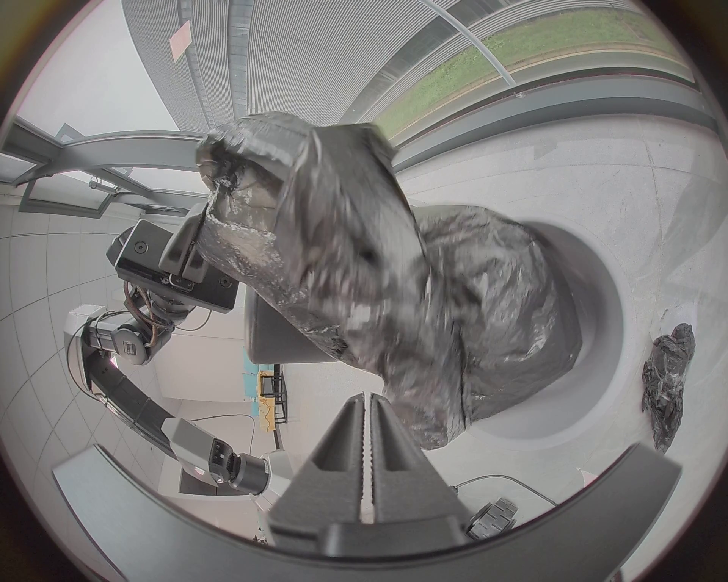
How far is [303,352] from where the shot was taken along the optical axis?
0.359 metres

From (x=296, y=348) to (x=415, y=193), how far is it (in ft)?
2.000

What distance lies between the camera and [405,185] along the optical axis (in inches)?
26.85

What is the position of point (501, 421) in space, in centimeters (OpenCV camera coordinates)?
(29.3, 27.2, 31.8)

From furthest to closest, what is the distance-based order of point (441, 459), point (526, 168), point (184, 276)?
point (441, 459), point (526, 168), point (184, 276)

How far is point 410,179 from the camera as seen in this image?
2.153ft

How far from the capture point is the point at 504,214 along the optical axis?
1.189 ft

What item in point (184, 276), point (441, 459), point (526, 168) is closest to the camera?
point (184, 276)

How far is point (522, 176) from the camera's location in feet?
1.034

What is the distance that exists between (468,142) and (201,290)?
2.183 ft

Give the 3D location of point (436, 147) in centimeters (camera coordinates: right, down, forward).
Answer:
(22.8, -44.7, 50.6)

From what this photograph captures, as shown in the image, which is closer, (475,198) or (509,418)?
(509,418)

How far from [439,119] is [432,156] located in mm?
126

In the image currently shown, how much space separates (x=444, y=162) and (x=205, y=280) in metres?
0.663

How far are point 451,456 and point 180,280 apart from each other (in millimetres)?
641

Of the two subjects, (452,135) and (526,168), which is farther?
(452,135)

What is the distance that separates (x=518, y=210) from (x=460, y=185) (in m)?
0.188

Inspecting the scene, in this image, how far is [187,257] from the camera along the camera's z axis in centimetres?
10.7

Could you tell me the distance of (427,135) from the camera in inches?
20.30

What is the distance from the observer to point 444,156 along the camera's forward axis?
514 mm

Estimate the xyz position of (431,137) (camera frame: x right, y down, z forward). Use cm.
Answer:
(21.5, -48.5, 50.3)

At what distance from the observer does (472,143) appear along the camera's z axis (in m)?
0.421
